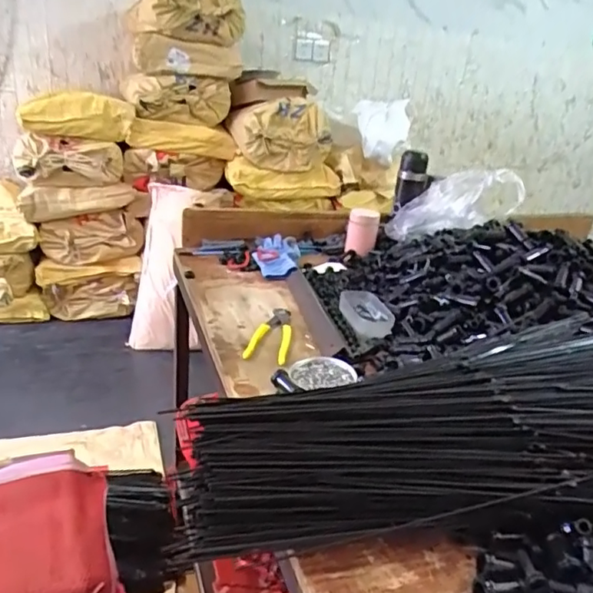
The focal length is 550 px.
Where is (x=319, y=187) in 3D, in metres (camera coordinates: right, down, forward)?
(0.088, -0.424, 2.161)

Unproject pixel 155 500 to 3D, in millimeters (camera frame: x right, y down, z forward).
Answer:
(-344, 498, 1353)

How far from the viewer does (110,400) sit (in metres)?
1.837

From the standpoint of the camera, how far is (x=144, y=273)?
2191 millimetres

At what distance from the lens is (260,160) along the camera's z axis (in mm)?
2078

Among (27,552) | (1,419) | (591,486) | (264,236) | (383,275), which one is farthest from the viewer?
(1,419)

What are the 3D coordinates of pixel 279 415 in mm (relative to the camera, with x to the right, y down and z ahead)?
(-16, 113, 525)

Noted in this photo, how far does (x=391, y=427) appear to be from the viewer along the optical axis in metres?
0.529

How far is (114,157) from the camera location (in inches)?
81.61

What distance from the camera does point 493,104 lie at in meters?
2.671

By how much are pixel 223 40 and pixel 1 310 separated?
1352mm

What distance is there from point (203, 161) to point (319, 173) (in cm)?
46.5

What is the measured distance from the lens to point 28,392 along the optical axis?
1848mm

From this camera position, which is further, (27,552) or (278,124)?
(278,124)

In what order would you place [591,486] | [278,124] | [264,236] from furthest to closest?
[278,124]
[264,236]
[591,486]

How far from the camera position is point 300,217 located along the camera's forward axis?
4.043ft

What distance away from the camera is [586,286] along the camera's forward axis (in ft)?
2.771

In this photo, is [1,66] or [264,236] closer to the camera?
[264,236]

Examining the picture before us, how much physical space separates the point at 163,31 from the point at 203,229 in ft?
4.004

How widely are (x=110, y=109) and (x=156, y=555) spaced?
5.114 feet

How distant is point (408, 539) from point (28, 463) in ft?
2.190

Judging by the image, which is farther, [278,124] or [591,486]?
[278,124]

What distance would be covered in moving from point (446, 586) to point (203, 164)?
6.387 feet
